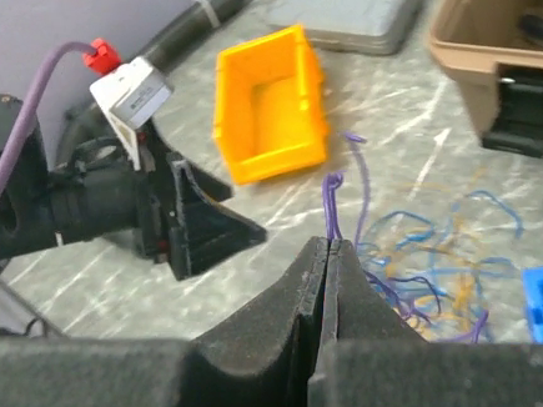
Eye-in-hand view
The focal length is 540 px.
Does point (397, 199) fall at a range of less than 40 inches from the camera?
yep

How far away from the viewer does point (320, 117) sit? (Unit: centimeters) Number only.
65.2

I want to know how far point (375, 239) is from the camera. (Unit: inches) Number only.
23.1

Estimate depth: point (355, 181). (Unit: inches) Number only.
24.9

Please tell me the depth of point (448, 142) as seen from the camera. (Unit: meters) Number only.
0.595

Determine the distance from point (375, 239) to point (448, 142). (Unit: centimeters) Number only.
14.0

